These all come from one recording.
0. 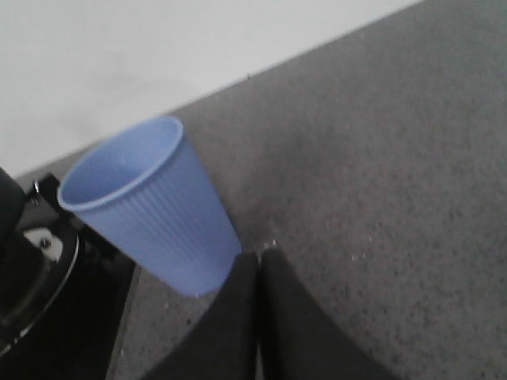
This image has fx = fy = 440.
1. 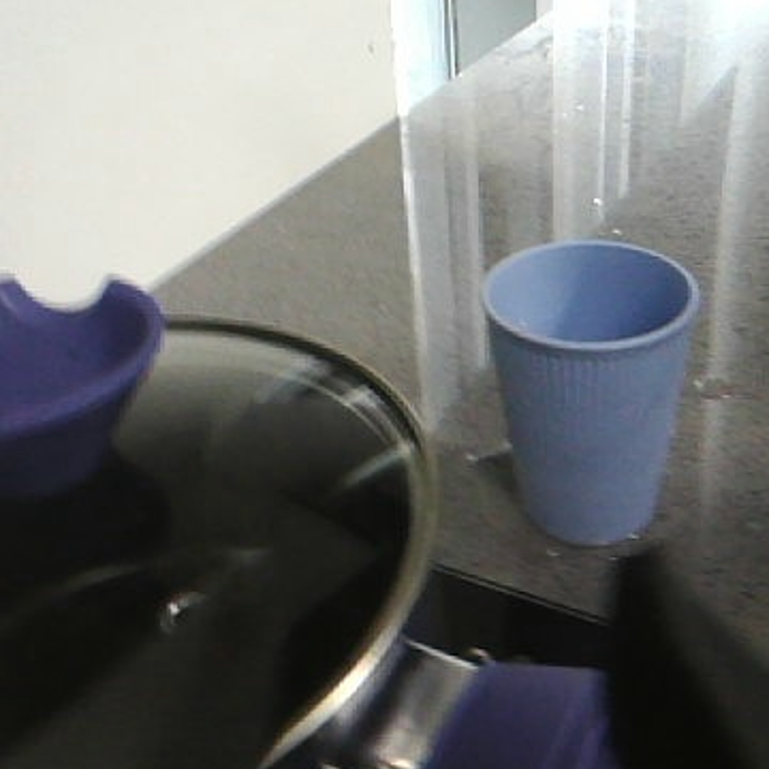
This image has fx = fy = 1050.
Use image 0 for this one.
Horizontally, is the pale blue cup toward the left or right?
left
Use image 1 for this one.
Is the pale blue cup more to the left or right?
right
